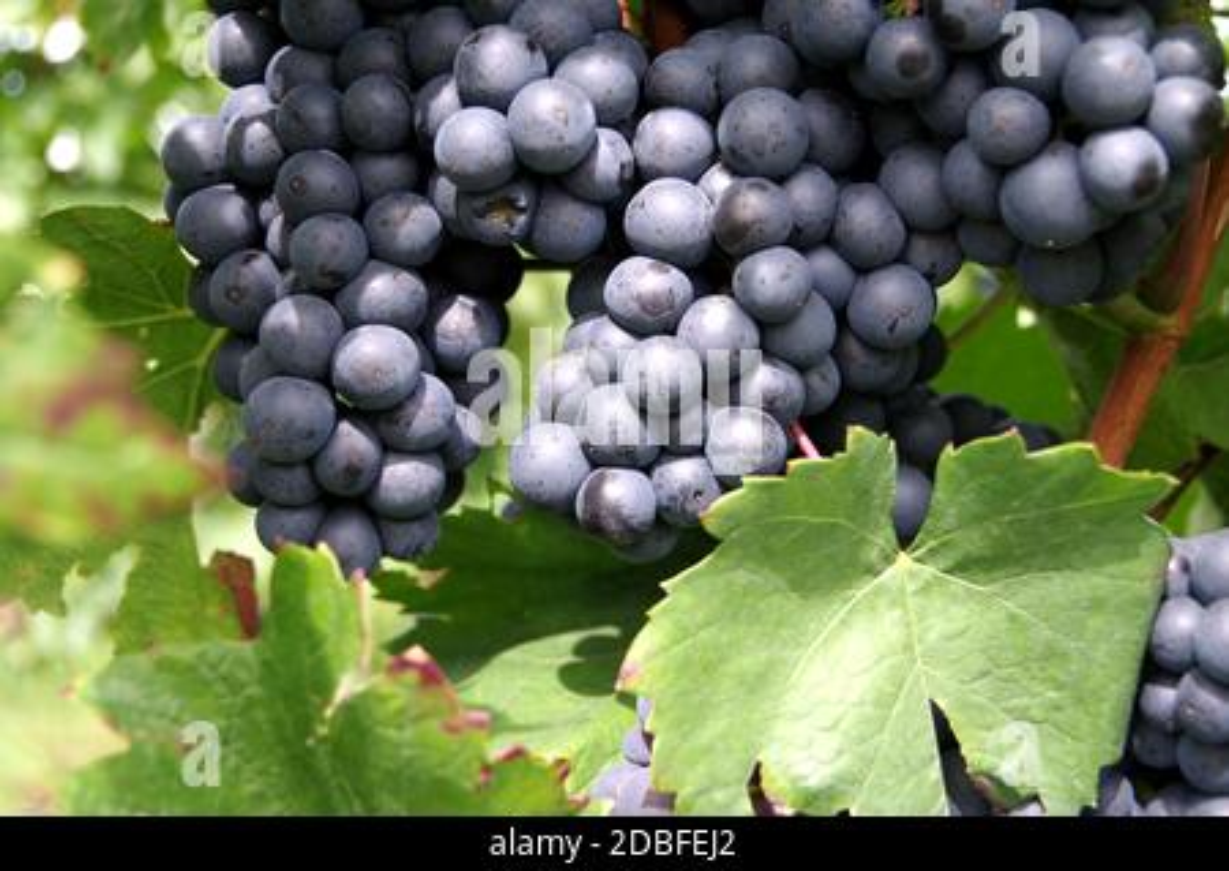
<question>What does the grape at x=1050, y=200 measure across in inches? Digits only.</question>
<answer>0.6</answer>
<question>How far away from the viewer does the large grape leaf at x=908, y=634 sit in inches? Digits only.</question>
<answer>18.2</answer>
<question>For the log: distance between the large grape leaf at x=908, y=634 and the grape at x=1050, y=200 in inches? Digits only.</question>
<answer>3.1</answer>
